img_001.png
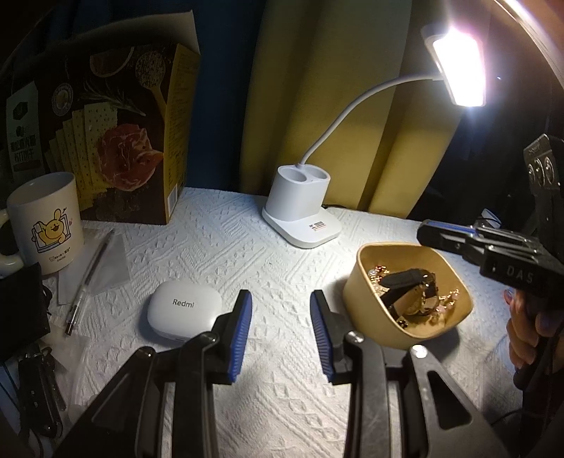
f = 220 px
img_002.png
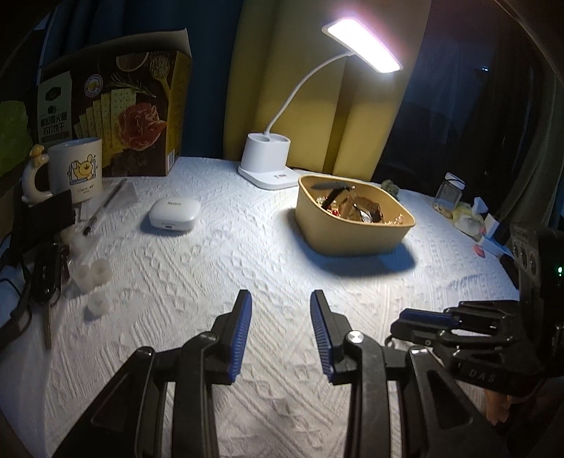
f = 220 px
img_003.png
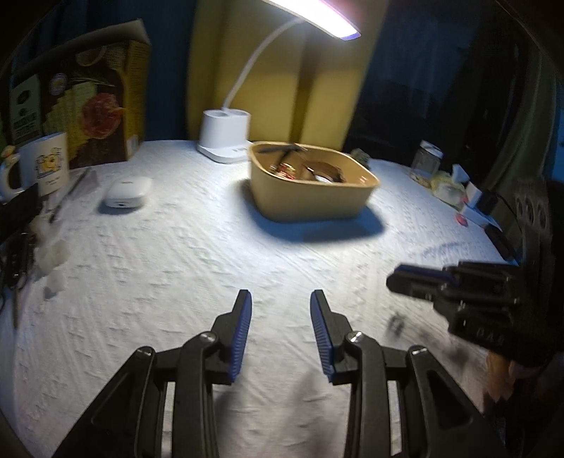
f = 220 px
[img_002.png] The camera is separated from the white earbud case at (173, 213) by 214 mm.
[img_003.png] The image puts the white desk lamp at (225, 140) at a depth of 341 mm.
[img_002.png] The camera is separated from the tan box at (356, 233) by 223 mm.
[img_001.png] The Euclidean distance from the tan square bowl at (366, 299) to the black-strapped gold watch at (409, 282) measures 41 mm.
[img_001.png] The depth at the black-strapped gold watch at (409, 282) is 157 mm.
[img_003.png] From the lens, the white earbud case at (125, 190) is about 193 mm away.
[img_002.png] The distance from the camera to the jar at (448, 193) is 446 mm.
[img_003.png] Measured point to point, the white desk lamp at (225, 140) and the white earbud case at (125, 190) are 206 mm apart.
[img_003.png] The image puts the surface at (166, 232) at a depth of 193 mm.
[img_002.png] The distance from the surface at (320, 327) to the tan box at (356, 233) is 154 mm.
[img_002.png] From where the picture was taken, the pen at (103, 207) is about 214 mm away.
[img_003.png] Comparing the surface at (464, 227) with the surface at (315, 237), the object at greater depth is the surface at (464, 227).
